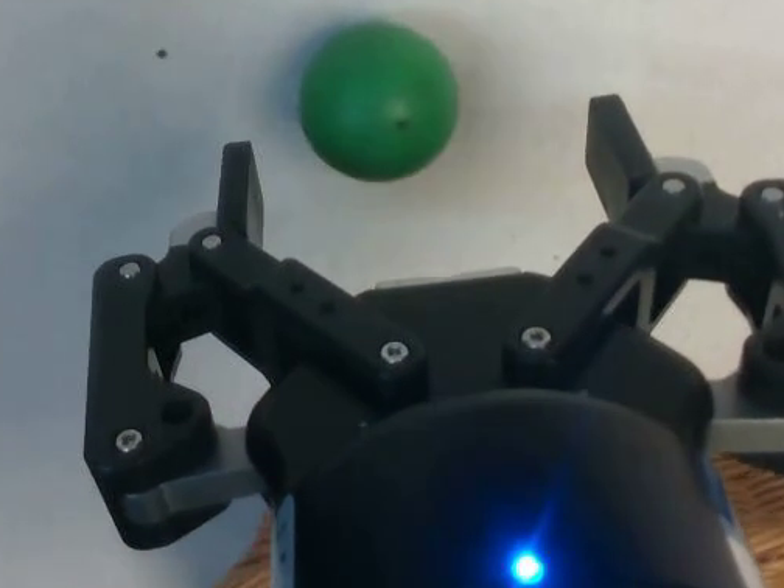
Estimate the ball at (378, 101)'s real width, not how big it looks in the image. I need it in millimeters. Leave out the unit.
42
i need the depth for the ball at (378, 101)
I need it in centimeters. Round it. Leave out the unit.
24
